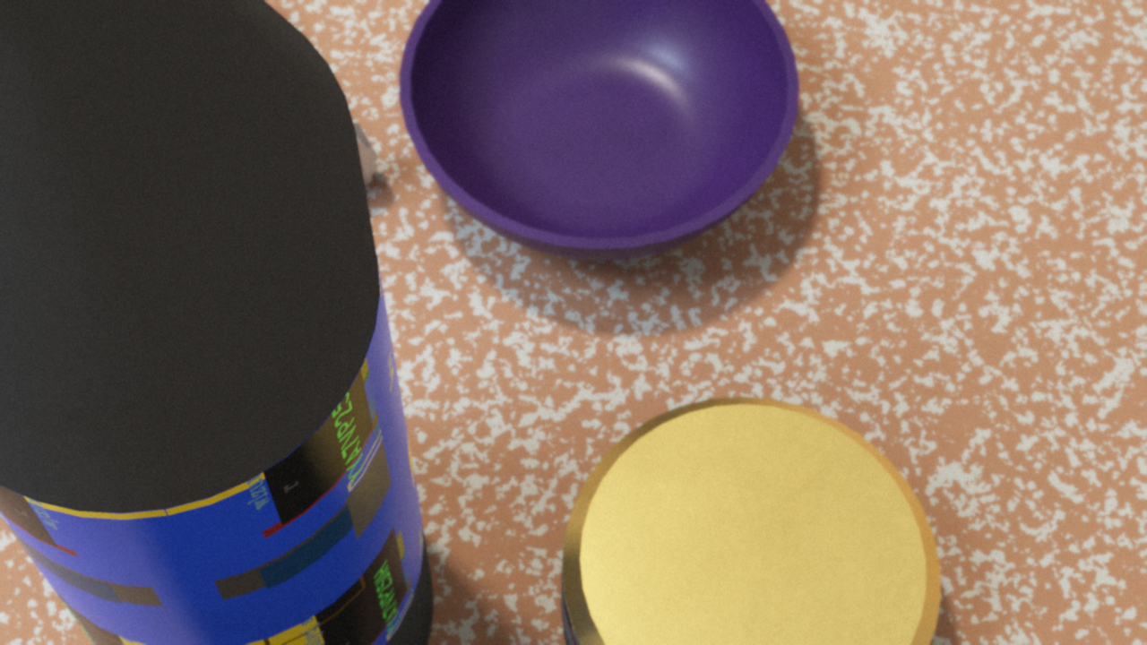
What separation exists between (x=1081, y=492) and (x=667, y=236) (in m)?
0.122

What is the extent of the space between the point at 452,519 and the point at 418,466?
0.055ft

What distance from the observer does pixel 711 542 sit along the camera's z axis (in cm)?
38.0

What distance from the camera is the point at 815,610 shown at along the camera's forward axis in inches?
14.67

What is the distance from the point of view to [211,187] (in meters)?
0.218

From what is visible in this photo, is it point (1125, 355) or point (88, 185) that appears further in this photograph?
point (1125, 355)

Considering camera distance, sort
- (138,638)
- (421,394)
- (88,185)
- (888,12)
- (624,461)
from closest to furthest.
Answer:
(88,185) → (138,638) → (624,461) → (421,394) → (888,12)

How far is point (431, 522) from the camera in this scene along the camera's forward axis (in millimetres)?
419

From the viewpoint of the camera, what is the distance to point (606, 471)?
38.9 centimetres

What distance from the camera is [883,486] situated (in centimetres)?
38.7

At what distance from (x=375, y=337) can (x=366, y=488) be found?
0.120ft

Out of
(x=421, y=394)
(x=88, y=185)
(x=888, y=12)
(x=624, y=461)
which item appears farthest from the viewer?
(x=888, y=12)

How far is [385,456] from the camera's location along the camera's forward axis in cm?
30.5

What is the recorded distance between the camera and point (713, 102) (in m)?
0.473

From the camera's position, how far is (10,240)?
0.210m

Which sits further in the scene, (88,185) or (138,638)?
(138,638)

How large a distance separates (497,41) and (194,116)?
270 mm

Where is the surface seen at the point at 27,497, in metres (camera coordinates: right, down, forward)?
(-0.083, 0.027, 0.259)

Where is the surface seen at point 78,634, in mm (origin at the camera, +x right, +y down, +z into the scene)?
(-118, 74, 404)

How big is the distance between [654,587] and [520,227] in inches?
3.94

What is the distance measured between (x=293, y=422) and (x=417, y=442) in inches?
6.81

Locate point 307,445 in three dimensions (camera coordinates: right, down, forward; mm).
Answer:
(-42, 19, 266)
